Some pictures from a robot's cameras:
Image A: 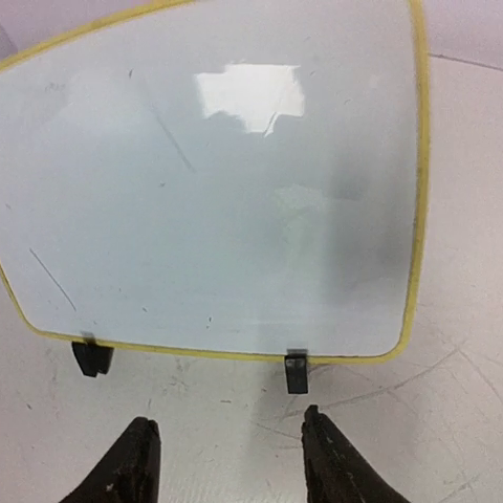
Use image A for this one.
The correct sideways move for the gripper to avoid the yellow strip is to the right.
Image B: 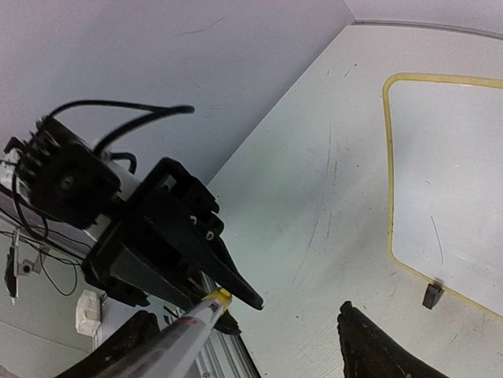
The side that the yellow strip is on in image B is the right.
